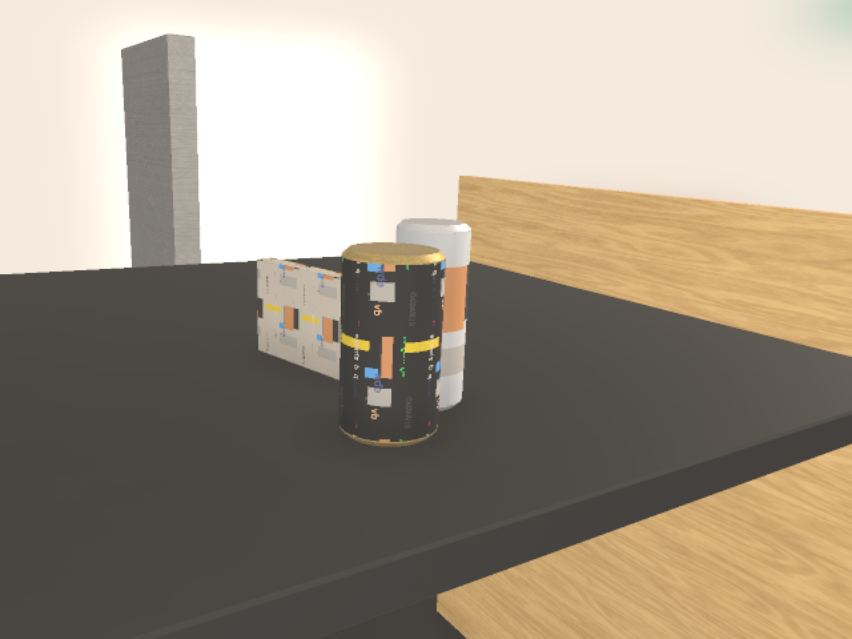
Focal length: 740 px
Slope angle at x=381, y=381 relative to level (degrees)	90
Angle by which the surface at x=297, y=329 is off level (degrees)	90
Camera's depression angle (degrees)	13
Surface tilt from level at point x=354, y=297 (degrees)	90
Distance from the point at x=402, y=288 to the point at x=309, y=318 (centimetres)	19
